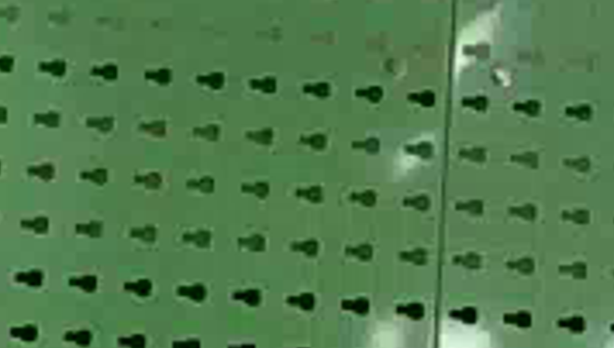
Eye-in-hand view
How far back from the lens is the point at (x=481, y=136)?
74.4 cm.
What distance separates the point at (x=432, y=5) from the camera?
76.4 cm.
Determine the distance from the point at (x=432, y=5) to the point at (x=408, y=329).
31.6 cm.
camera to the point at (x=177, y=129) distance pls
70.6 cm.
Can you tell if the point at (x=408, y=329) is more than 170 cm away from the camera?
No.
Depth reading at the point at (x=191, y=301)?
67.3 cm.
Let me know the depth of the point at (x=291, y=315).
68.5 cm.
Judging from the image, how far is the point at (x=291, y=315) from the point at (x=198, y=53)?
26.6 cm.
